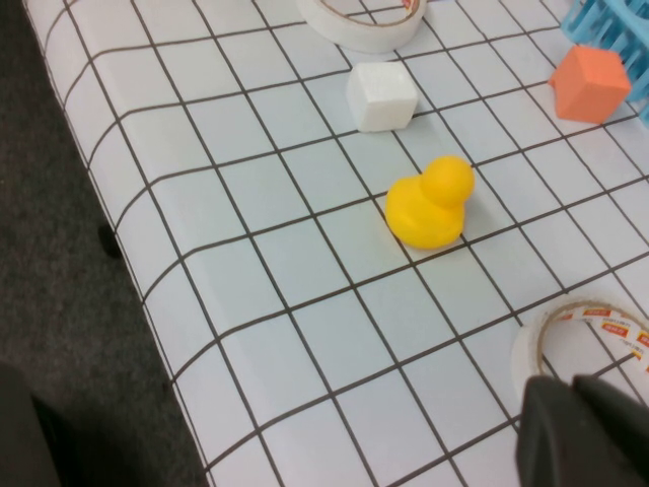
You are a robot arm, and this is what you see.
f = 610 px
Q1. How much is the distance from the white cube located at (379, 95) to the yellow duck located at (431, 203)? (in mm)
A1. 85 mm

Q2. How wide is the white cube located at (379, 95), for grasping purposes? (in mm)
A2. 48 mm

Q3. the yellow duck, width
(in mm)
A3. 46 mm

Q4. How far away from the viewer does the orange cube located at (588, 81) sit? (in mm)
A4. 435 mm

